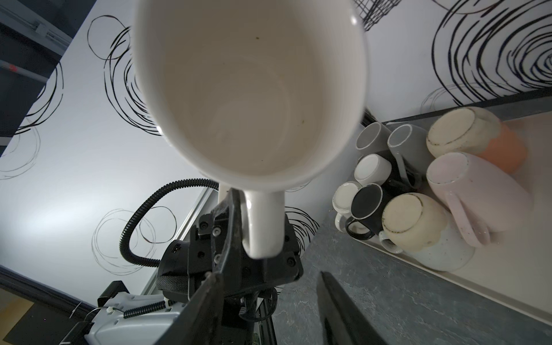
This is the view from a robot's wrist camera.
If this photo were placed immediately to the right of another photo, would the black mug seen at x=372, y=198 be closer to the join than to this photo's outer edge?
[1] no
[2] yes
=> [1] no
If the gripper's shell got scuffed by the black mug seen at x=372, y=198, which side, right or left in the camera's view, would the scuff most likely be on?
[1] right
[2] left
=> [1] right
